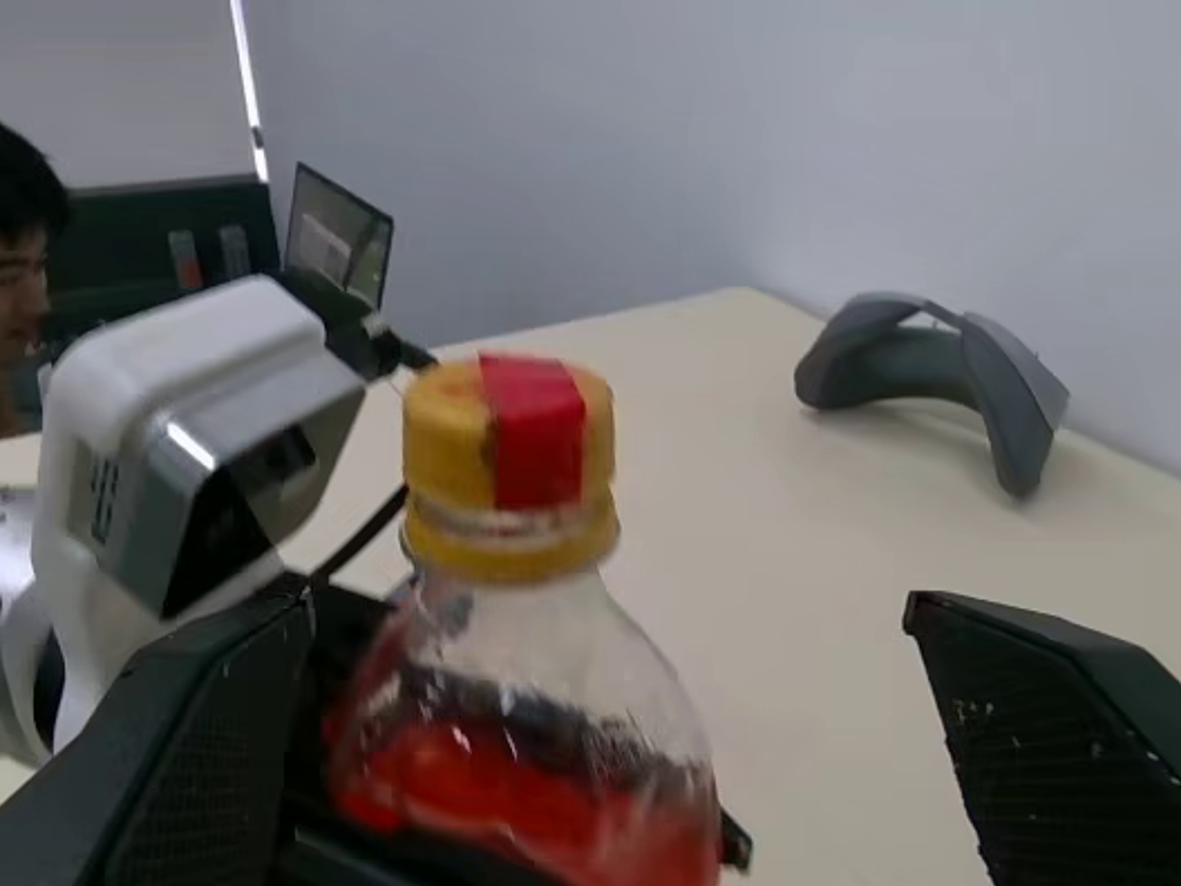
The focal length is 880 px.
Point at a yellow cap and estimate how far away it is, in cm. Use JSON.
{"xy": [506, 435], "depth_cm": 10.2}
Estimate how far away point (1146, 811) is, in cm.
6.5
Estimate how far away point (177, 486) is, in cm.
11.9
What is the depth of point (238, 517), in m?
0.138
